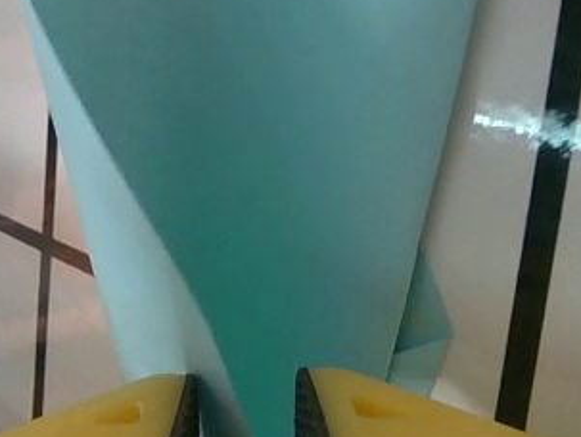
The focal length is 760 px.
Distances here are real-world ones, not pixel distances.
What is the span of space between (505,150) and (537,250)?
13mm

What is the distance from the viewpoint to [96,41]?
0.383ft

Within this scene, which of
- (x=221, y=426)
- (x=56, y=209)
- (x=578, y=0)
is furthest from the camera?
(x=56, y=209)

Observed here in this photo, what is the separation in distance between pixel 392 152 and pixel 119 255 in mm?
55

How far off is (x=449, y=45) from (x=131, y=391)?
5.6 cm

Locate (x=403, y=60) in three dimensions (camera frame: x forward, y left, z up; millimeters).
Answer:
(96, -14, 20)

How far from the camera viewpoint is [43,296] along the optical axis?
162 mm

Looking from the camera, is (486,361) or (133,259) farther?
(133,259)

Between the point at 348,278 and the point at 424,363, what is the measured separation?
0.015 meters

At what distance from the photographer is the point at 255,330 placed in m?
0.112

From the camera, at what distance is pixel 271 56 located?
106 mm

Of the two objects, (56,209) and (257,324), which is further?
(56,209)

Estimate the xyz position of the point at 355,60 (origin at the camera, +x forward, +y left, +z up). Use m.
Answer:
(0.100, -0.009, 0.021)

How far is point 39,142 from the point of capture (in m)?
0.155

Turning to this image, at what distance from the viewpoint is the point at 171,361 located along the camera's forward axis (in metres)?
0.126

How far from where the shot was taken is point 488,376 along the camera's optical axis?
101mm

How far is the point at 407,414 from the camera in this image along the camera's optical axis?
0.081 meters

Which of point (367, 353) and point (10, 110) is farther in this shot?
point (10, 110)

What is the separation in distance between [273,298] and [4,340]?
90 millimetres

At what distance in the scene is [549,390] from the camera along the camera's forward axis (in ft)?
0.315

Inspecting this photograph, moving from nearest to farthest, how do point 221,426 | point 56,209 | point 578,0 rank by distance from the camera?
point 578,0 → point 221,426 → point 56,209

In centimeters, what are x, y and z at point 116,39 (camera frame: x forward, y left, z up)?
(11.6, 2.8, 2.8)

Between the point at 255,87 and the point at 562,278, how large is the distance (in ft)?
0.156
